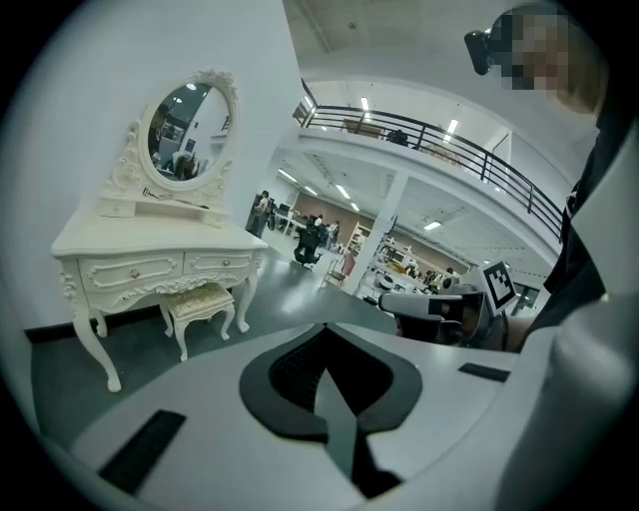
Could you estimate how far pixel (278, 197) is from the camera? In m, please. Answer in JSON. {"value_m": 4.48}
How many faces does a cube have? A cube has six faces.
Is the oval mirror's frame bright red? No, it's white.
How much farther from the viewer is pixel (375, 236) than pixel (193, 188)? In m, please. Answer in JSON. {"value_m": 1.82}
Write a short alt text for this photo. Fisheye view of an ornate piece of white furniture against a wall, with a busy open workspace beyond.
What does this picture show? A wide-angle indoor view shows a white vanity with a mirror and a small seat, a person with a blurred face on the right, and a large room with an upper balcony behind.
